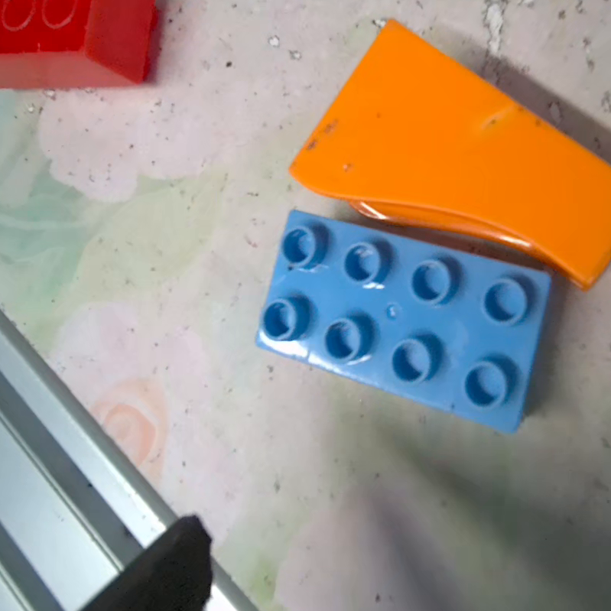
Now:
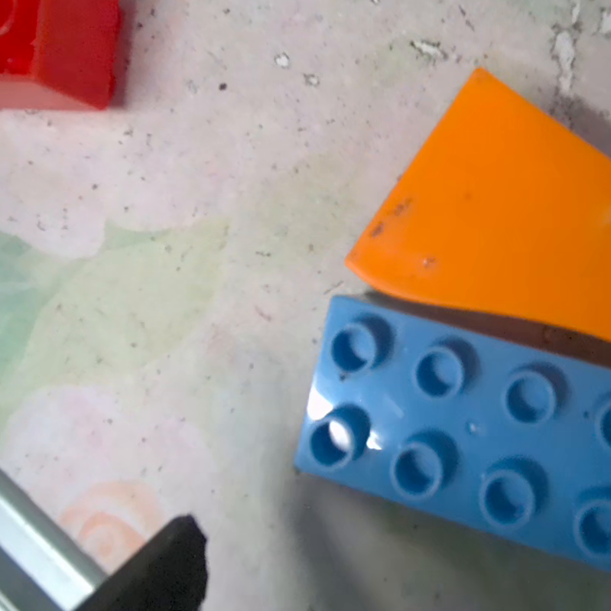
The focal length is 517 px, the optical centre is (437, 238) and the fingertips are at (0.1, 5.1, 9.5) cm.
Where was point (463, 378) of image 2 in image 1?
[380, 267]
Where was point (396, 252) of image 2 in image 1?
[325, 161]
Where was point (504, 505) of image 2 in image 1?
[407, 367]
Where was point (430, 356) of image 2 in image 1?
[356, 249]
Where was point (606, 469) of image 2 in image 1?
[490, 338]
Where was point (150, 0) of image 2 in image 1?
[178, 1]
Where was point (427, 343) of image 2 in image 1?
[354, 241]
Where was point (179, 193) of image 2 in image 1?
[192, 149]
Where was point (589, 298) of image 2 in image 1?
[466, 189]
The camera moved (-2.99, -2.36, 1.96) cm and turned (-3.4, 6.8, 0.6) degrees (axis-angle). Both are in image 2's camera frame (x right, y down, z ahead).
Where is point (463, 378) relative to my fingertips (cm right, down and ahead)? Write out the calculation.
Same point in image 1: (380, 267)
Lens distortion: small
With the camera's turn undone = (380, 267) rotated by (3.4, -6.8, -0.6) degrees = (317, 237)
Shift in x = 317 - 463 = -146 px
Pixels from centre = 317 - 437 = -120 px
Depth = (focal length · move right - pixels from centre · move ahead) / shift = (517 · (-2.99) - (-120) · 1.96) / (-146) = (-1545.83 - (-235.2)) / (-146) = -1310.63 / (-146) = 9.0 cm
Right of the camera ≈ 0.4 cm
Down from the camera ≈ 2.3 cm
From the fingertips = (right, down, depth) - fingertips = (0.4, 2.3, 9.0) - (0.1, 5.1, 9.5) = (0.3, -2.8, -0.5) cm
Between the fingers? no
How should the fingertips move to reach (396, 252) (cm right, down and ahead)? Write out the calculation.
Same point in image 1: (325, 161)
Lens distortion: small
With the camera's turn undone = (325, 161) rotated by (3.4, -6.8, -0.6) degrees = (256, 128)
Shift in x = 256 - 396 = -140 px
Pixels from centre = 256 - 437 = -181 px
Depth = (focal length · move right - pixels from centre · move ahead) / shift = (517 · (-2.99) - (-181) · 1.96) / (-140) = (-1545.83 - (-354.76)) / (-140) = -1191.07 / (-140) = 8.5 cm
Right of the camera = (x - centre x) · depth / focal length = (396 - 437) · 8.5 / 517 = -0.7 cm
Down from the camera = (y - centre y) · depth / focal length = (252 - 238) · 8.5 / 517 = 0.2 cm
From the fingertips = (right, down, depth) - fingertips = (-0.7, 0.2, 8.5) - (0.1, 5.1, 9.5) = (-0.8, -4.9, -1.0) cm
Between the fingers? no
